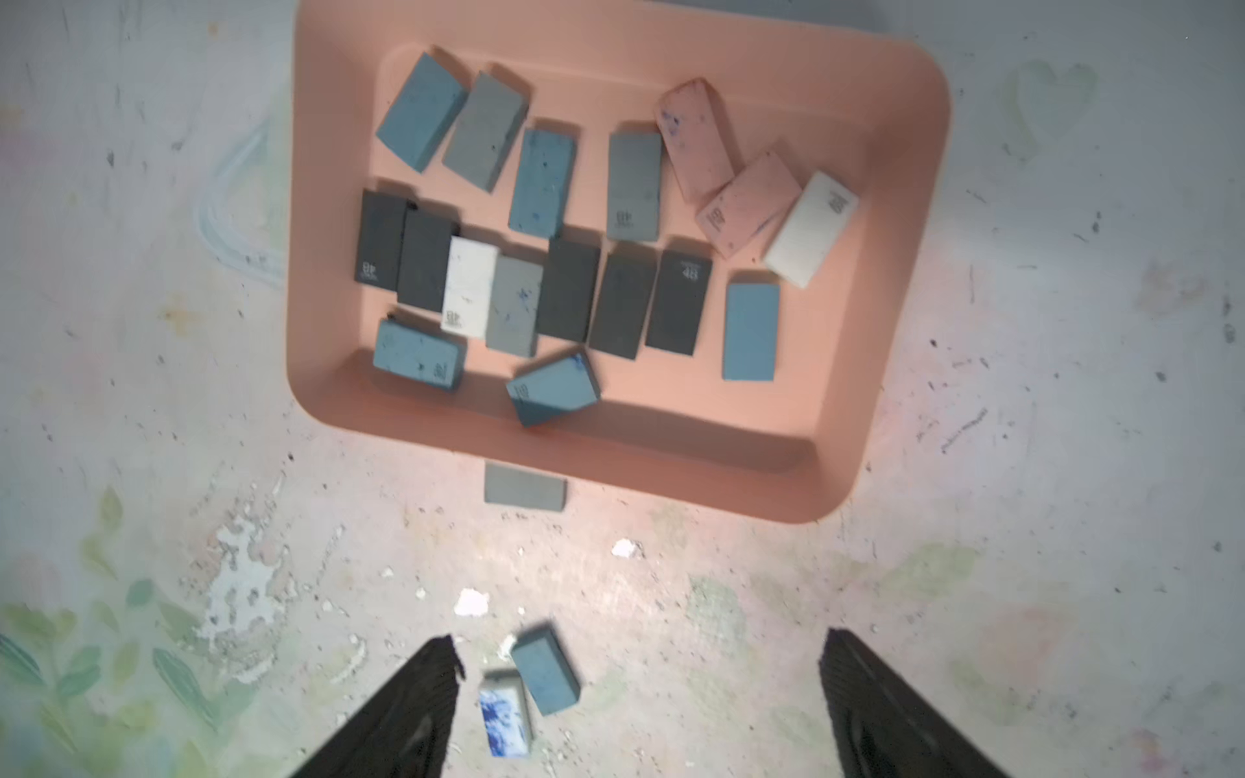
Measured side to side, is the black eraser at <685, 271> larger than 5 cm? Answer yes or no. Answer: No
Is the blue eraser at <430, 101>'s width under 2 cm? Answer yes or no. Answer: No
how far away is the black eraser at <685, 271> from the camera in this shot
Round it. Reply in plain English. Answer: Seen from the camera, the black eraser at <685, 271> lies at a depth of 21 cm.
